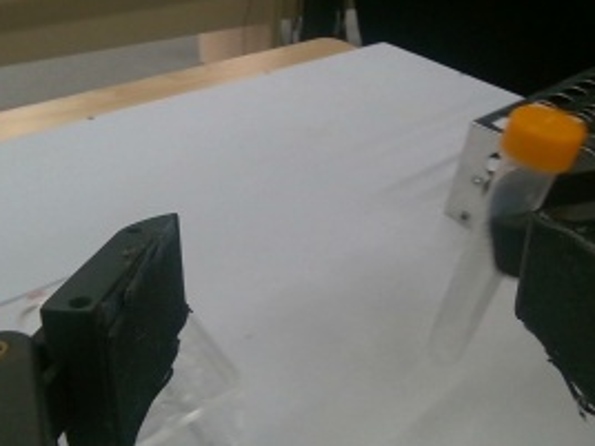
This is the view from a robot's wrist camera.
Q1. Set the gripper width for the orange cap at (545, 134): how wide is it? [millimeters]
A1. 19 mm

